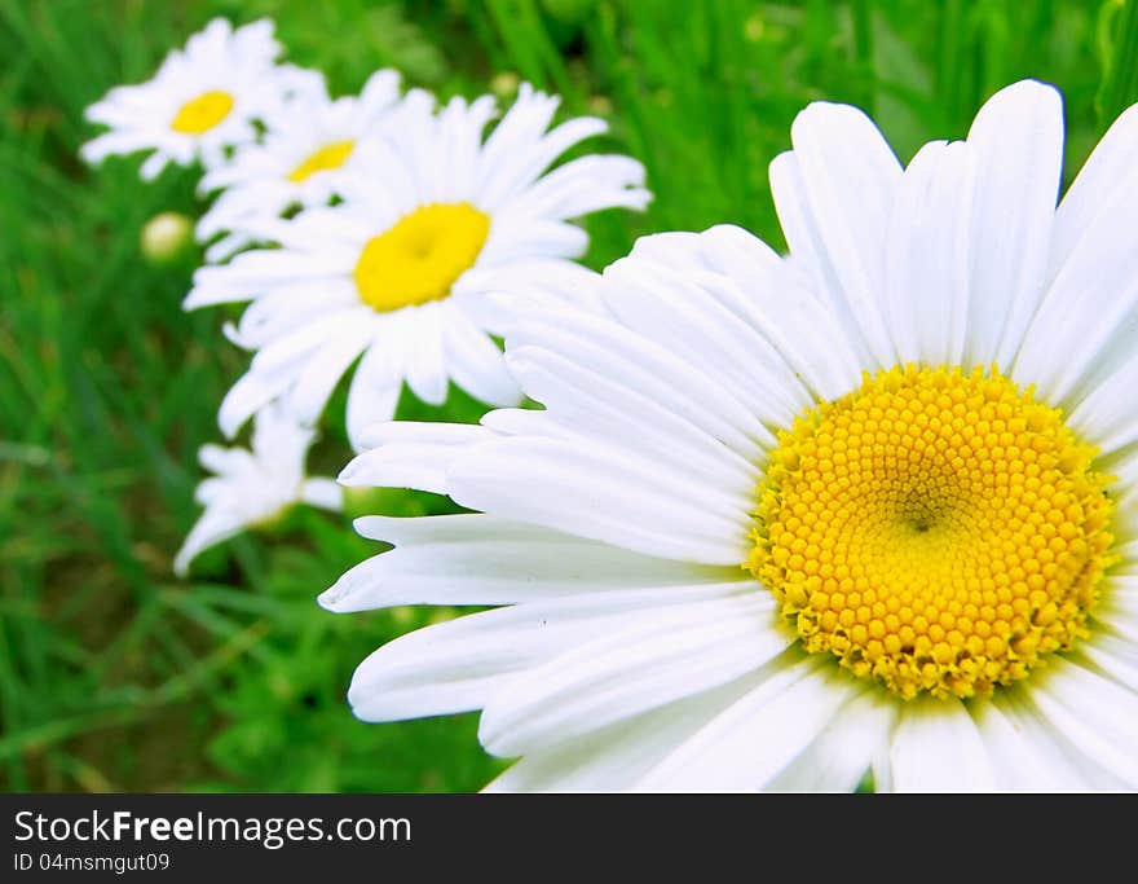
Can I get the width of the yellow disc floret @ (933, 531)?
1.9 centimeters.
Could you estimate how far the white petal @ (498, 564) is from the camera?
9.5 centimeters.
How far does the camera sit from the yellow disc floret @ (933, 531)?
9.8 centimeters.
